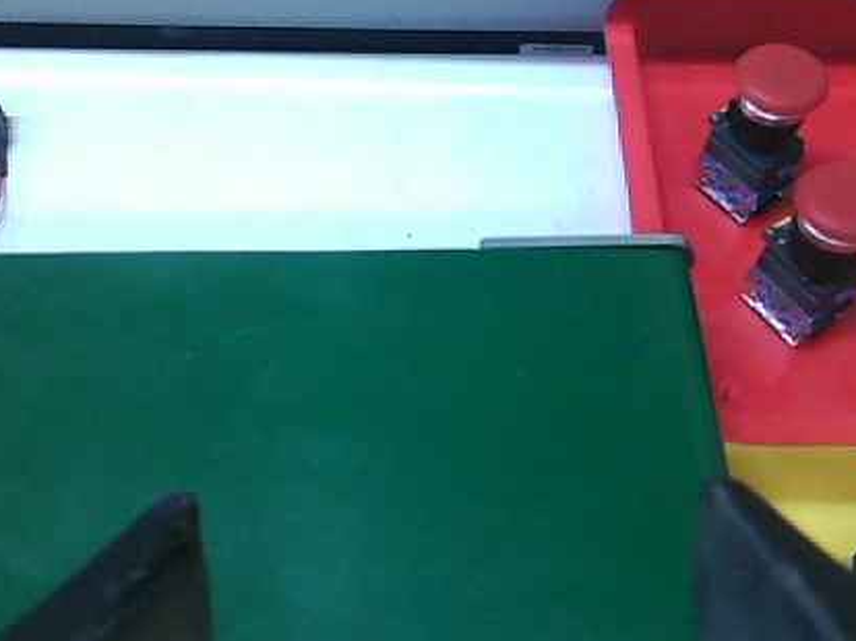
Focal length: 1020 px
The red-capped button at pixel (778, 77) lies ahead of the gripper tips, along the gripper axis, by 31.6 cm.
To center the red-capped button at pixel (778, 77) on the tool axis, the gripper moves 12.8 cm right and 0.6 cm up.
